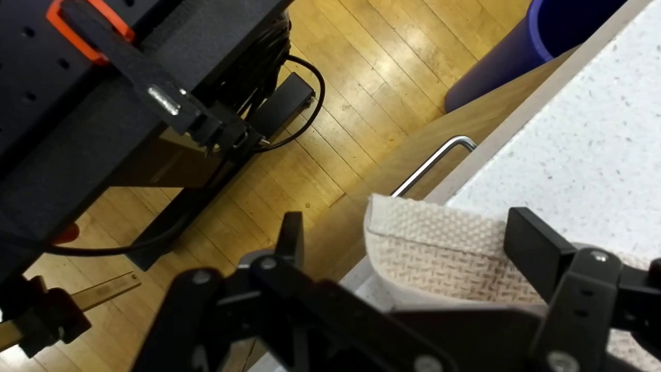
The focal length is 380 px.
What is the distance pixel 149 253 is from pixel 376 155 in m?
0.629

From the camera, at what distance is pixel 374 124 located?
103.1 centimetres

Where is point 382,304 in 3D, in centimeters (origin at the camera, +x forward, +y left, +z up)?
(16.6, -2.1, -5.4)

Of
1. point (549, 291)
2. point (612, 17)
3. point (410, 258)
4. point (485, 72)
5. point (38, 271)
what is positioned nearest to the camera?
point (549, 291)

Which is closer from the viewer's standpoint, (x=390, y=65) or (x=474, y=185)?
(x=474, y=185)

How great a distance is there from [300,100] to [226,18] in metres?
0.715

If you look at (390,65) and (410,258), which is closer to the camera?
(410,258)

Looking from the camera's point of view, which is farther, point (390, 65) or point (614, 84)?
point (390, 65)

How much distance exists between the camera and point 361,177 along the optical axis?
40.57 inches

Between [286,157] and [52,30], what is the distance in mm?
807

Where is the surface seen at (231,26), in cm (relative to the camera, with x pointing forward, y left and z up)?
(23.1, 6.3, 9.5)

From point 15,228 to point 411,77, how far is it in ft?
3.155

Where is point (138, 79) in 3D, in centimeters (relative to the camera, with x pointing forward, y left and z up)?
(18.2, 9.5, 4.9)

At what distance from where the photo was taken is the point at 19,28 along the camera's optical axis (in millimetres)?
210

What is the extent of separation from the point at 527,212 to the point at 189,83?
195 millimetres

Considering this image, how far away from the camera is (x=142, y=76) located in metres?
0.183

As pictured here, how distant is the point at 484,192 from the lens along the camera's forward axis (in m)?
0.170

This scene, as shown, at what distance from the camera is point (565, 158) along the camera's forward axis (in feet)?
0.567

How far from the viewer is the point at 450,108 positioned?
99.2 centimetres

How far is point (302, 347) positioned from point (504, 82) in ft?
2.296

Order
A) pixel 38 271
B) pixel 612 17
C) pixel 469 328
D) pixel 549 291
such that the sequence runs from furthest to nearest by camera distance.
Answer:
1. pixel 38 271
2. pixel 612 17
3. pixel 549 291
4. pixel 469 328

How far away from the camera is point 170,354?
3.07 inches

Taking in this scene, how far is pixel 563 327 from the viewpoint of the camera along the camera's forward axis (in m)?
0.078
